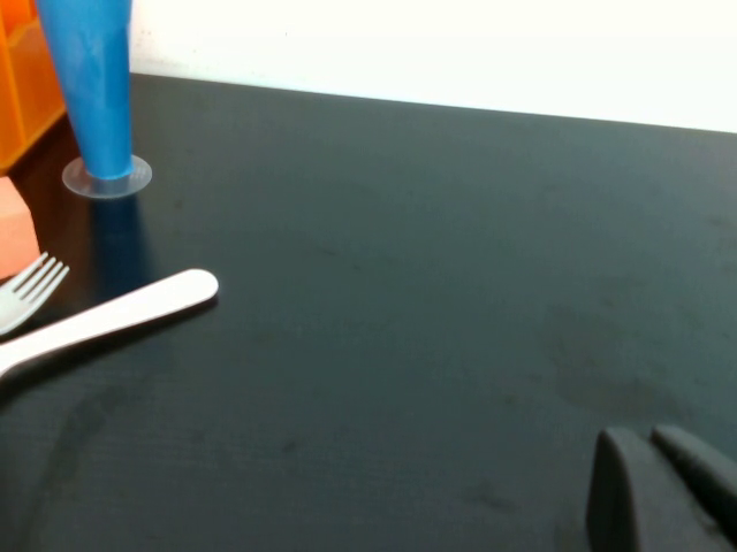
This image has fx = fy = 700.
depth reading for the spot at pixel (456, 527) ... 0.288 metres
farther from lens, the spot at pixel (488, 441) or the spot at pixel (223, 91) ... The spot at pixel (223, 91)
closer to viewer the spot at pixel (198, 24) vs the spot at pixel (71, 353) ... The spot at pixel (71, 353)
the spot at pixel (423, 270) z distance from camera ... 0.412 metres
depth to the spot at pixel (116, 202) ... 0.435 metres
